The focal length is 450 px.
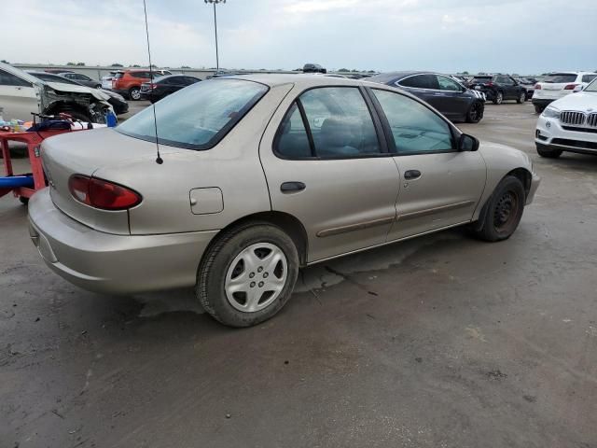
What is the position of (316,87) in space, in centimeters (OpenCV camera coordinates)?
(13, -94, 313)

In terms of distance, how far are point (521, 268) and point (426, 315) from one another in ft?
4.39

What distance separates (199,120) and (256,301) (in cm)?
121

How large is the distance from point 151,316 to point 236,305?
2.10 ft

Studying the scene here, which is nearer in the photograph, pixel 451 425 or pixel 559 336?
pixel 451 425

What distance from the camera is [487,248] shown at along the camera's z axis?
4.35 meters

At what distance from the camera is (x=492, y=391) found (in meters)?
2.38

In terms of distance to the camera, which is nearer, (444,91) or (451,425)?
(451,425)

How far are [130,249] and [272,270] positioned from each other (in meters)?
0.91

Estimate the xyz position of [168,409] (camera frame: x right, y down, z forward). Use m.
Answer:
(-0.63, 0.90, 2.21)

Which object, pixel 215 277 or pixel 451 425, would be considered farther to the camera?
pixel 215 277

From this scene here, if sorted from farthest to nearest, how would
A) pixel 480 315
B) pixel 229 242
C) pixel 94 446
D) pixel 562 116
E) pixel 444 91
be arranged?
pixel 444 91, pixel 562 116, pixel 480 315, pixel 229 242, pixel 94 446

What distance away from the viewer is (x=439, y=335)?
9.46ft

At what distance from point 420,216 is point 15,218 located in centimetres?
416

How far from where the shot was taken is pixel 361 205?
10.5ft

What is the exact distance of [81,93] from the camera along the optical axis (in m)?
9.49

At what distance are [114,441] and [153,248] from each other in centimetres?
92

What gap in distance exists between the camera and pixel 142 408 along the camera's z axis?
7.26 ft

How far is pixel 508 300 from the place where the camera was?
3357mm

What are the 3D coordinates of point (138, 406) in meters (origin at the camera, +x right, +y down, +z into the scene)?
(-0.78, 0.89, 2.22)

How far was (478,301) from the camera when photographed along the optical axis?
332 cm

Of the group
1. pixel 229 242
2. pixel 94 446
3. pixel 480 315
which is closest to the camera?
pixel 94 446

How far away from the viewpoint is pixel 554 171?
26.3 feet
